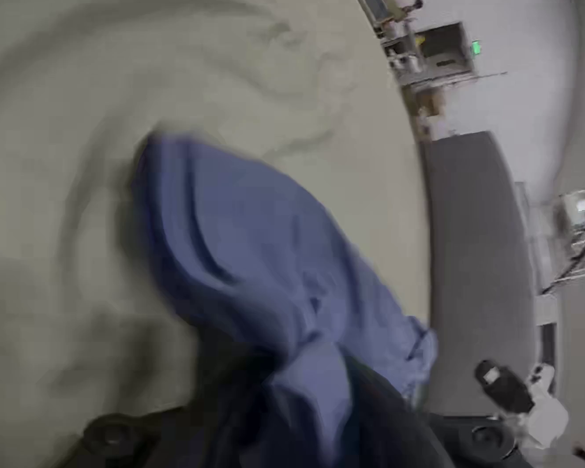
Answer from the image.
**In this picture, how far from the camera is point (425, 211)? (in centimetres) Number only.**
109.0

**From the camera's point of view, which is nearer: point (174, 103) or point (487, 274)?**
point (174, 103)

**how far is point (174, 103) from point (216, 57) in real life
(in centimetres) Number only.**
5.9

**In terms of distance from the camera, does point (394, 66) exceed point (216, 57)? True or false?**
true

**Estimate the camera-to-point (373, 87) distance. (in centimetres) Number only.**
57.4

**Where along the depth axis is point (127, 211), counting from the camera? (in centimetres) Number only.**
9.7

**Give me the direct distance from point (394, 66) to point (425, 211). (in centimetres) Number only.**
392.5

